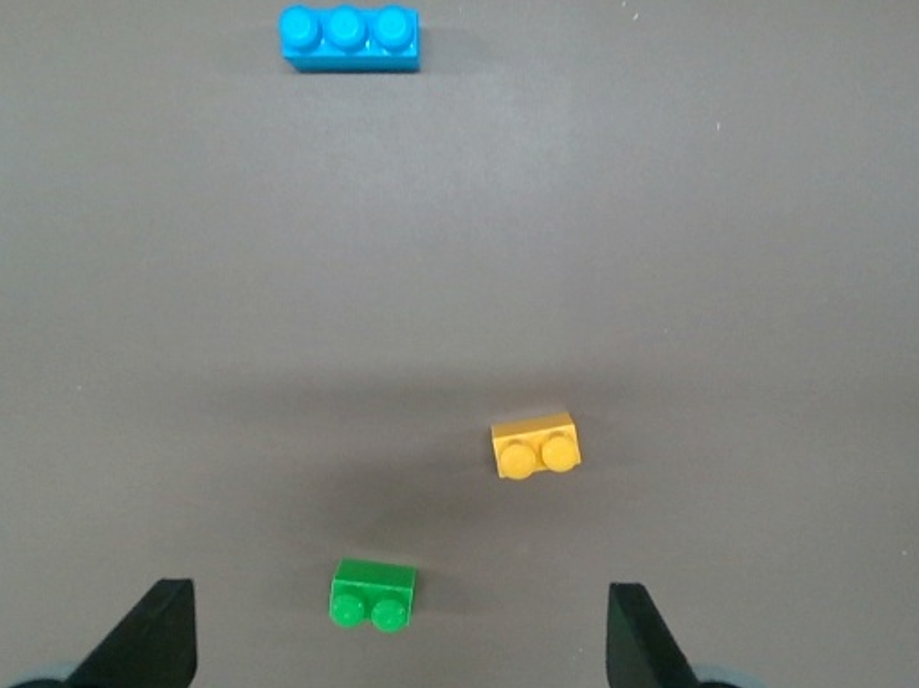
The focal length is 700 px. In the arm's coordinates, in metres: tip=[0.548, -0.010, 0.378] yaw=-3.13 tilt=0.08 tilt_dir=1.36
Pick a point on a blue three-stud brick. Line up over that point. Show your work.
Blue three-stud brick: pixel (325, 38)
Where the gripper would land: (444, 330)
Error right in the image ≈ -0.078 m
Error up in the image ≈ 0.210 m
Image right, in the arm's axes = (cos(yaw), sin(yaw)) = (cos(-3.13), sin(-3.13)) = (-1.000, -0.012)
Image up, in the arm's axes = (-sin(yaw), cos(yaw)) = (0.012, -1.000)
Move = error right * image right + error up * image up = -0.078 * (-1.000, -0.012) + 0.210 * (0.012, -1.000) = (0.081, -0.209) m
Goal = tip + move = (0.548, -0.010) + (0.081, -0.209) = (0.629, -0.219) m
Distance to move = sqrt(0.081^2 + (-0.209)^2) = 0.224 m
Lined up before moving (within 0.02 m)? 0.224 >= 0.02, so no
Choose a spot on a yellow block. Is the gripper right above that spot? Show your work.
Yellow block: pixel (528, 443)
Where the gripper would land: (444, 330)
Error right in the image ≈ 0.061 m
Error up in the image ≈ -0.077 m
Image right, in the arm's axes = (cos(yaw), sin(yaw)) = (cos(-3.13), sin(-3.13)) = (-1.000, -0.012)
Image up, in the arm's axes = (-sin(yaw), cos(yaw)) = (0.012, -1.000)
Move = error right * image right + error up * image up = 0.061 * (-1.000, -0.012) + (-0.077) * (0.012, -1.000) = (-0.062, 0.076) m
Goal = tip + move = (0.548, -0.010) + (-0.062, 0.076) = (0.486, 0.066) m
Distance to move = sqrt((-0.062)^2 + 0.076^2) = 0.098 m
Lined up (within 0.02 m)? 0.098 >= 0.02, so no
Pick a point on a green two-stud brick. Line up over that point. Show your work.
Green two-stud brick: pixel (368, 591)
Where the gripper would land: (444, 330)
Error right in the image ≈ -0.060 m
Error up in the image ≈ -0.195 m
Image right, in the arm's axes = (cos(yaw), sin(yaw)) = (cos(-3.13), sin(-3.13)) = (-1.000, -0.012)
Image up, in the arm's axes = (-sin(yaw), cos(yaw)) = (0.012, -1.000)
Move = error right * image right + error up * image up = -0.060 * (-1.000, -0.012) + (-0.195) * (0.012, -1.000) = (0.058, 0.196) m
Goal = tip + move = (0.548, -0.010) + (0.058, 0.196) = (0.606, 0.186) m
Distance to move = sqrt(0.058^2 + 0.196^2) = 0.204 m
Lined up before moving (within 0.02 m)? 0.204 >= 0.02, so no
